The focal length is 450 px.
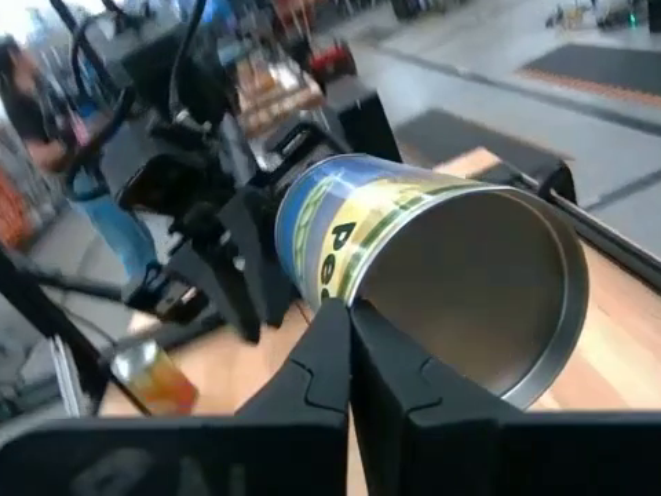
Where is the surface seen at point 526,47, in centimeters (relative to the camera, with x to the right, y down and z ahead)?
(151.2, -154.9, 346.2)

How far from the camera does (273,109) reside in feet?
6.899

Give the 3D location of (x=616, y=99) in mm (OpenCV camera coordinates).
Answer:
(1581, -821, 2497)

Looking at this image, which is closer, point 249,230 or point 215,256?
point 249,230

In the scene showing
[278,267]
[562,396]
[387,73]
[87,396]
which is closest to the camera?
[278,267]

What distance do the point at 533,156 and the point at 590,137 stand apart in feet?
0.914

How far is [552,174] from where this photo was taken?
0.636 m

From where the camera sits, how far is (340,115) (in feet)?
6.900

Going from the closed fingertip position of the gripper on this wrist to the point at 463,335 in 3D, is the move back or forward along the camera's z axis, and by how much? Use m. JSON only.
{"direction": "forward", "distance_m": 0.021}

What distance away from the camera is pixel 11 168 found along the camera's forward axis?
335.5 centimetres

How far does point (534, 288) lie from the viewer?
0.423 ft

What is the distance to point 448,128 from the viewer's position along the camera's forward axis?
2995mm

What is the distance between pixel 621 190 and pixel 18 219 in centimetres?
395.1

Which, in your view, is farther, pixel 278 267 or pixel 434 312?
pixel 278 267

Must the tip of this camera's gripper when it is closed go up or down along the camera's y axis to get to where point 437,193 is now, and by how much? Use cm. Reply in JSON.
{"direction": "up", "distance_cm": 3.1}

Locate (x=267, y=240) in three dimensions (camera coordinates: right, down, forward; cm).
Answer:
(-3.8, -0.5, 26.5)

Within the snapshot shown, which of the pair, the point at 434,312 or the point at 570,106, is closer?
the point at 434,312

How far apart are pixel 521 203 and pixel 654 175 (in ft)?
7.165

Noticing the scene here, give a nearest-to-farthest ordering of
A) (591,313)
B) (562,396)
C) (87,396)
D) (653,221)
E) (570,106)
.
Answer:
(562,396) < (591,313) < (87,396) < (653,221) < (570,106)

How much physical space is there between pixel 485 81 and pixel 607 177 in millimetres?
1710

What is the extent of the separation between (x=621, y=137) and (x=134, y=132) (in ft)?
8.117

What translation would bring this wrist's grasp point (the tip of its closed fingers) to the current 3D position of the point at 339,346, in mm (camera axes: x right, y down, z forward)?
(-5, -1, -31)

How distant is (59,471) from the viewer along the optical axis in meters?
0.034

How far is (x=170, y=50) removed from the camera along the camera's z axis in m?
0.280

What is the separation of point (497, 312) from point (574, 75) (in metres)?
3.407

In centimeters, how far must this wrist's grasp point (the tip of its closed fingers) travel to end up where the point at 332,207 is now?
4.1

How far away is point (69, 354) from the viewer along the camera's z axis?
2.093ft
